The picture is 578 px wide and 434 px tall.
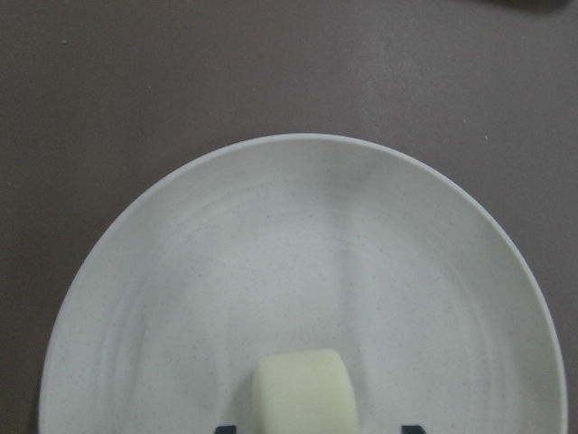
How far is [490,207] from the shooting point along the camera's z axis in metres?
0.214

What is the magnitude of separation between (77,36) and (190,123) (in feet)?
0.242

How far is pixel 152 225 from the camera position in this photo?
173mm

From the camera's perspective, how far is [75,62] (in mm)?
207

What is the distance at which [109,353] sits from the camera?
16.6 centimetres

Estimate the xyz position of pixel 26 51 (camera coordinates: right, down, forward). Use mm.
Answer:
(-129, -82, 205)

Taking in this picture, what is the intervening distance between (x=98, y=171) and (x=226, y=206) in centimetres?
6.3

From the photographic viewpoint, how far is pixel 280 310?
0.605 ft

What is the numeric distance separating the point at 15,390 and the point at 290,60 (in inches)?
7.72

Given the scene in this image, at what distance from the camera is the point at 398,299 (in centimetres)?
19.1

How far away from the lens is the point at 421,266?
192 mm

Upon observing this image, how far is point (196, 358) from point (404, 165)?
120mm

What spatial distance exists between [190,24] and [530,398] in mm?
239

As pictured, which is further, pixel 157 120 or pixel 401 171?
pixel 157 120

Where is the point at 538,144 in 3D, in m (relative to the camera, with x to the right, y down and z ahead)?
(0.136, -0.041, 0.228)

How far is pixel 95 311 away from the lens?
0.533ft

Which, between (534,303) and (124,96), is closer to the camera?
(534,303)

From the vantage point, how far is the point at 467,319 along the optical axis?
18.8cm

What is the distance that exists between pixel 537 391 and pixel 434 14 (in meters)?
0.204

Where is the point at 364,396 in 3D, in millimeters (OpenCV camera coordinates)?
(32, 76, 180)
